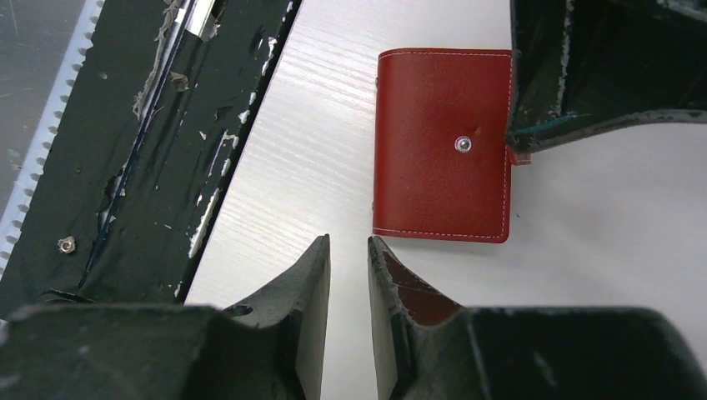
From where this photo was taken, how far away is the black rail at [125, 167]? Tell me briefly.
0.226 metres, roughly.

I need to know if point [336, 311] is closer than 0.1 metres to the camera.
no

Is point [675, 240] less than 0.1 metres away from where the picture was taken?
no

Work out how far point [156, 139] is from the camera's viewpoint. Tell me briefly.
About 0.229 metres.

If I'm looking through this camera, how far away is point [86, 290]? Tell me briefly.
It's 0.229 metres away.

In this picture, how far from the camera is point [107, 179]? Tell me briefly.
Depth: 0.227 metres.

